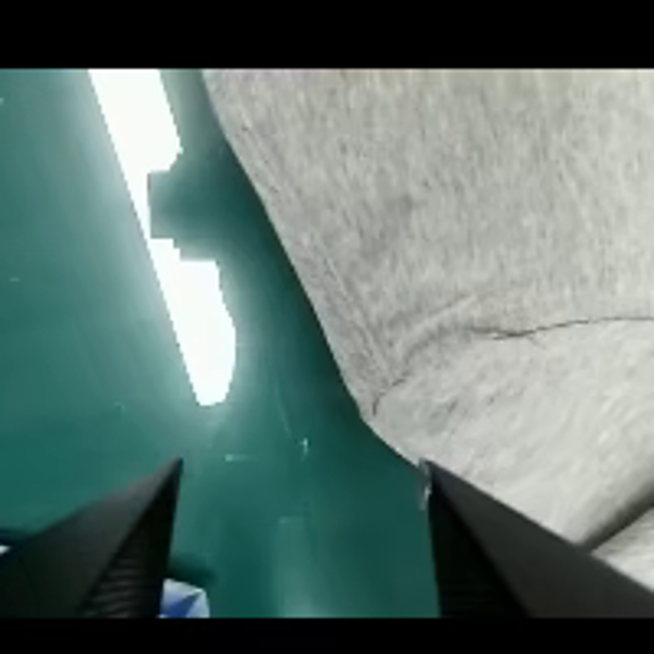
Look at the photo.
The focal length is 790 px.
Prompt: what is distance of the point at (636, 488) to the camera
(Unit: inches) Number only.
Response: 11.9

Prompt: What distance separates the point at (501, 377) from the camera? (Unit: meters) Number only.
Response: 0.280

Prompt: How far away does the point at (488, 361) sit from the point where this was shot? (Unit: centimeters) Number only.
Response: 27.8

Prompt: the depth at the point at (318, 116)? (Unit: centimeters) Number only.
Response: 24.2

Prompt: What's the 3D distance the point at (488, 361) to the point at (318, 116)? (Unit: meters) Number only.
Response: 0.103

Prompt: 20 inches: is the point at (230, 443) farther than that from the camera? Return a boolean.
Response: false

